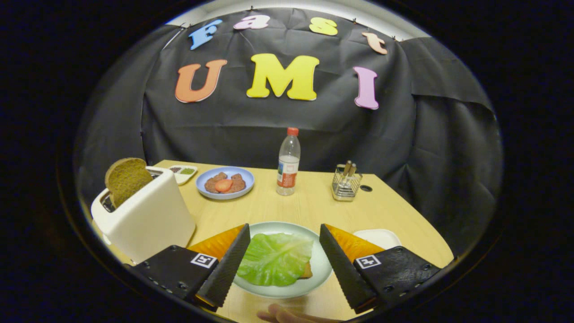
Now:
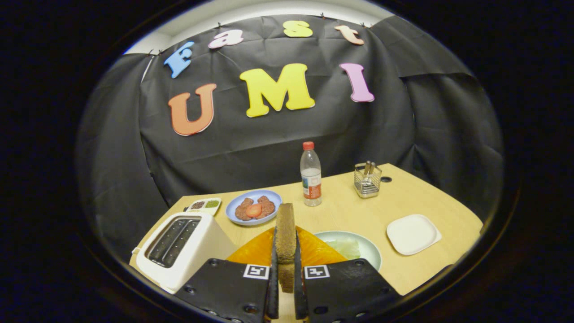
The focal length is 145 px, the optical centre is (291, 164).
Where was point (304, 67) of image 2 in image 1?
[316, 61]
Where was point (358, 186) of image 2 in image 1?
[335, 187]
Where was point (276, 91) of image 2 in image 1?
[281, 78]
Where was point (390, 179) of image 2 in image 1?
[370, 189]
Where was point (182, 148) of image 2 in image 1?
[177, 113]
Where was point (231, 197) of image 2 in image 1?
[207, 168]
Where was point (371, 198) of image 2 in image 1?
[344, 202]
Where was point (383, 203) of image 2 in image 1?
[355, 210]
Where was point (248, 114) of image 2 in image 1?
[248, 93]
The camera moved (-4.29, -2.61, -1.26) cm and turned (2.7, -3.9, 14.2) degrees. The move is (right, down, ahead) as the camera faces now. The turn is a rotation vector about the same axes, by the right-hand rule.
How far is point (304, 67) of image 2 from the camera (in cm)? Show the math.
In image 1: (316, 61)
Lens distortion: too large to triangulate
Depth ≈ 62.3 cm
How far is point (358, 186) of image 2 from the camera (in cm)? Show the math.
In image 1: (335, 187)
Lens distortion: too large to triangulate
Depth ≈ 48.5 cm
